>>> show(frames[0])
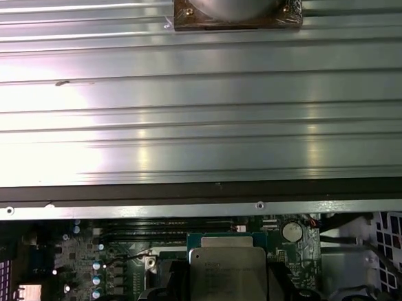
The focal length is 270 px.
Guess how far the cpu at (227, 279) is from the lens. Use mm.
147mm.
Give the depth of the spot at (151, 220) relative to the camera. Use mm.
292mm.
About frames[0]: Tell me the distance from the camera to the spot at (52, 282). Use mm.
280mm.
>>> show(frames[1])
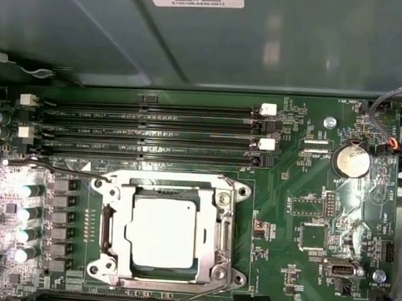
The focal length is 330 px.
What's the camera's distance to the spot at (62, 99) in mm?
226mm.
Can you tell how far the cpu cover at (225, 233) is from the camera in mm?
200mm.
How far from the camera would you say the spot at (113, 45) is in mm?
158mm.
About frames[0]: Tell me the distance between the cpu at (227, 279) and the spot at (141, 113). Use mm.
246mm.
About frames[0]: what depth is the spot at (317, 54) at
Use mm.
337mm.
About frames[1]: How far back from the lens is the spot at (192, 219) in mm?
202mm.
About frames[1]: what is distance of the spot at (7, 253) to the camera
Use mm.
223mm.
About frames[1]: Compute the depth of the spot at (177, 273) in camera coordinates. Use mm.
206mm.
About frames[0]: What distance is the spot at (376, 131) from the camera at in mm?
328mm.
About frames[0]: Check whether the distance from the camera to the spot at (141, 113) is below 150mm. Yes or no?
No.
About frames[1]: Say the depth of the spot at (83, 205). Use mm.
219mm.
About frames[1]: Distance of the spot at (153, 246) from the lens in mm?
203mm.
